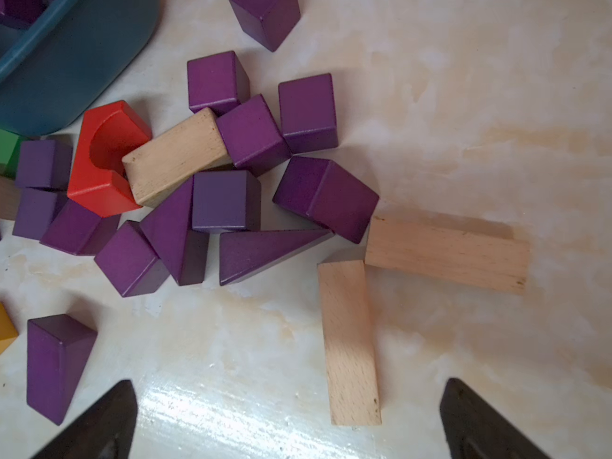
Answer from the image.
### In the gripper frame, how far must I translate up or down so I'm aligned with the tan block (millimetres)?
38 mm up

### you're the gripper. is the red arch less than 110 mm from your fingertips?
No

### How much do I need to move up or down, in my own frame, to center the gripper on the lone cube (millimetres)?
111 mm up

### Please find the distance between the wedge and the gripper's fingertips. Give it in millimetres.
165 mm

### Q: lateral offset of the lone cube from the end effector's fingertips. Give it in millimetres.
14 mm left

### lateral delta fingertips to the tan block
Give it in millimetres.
64 mm left

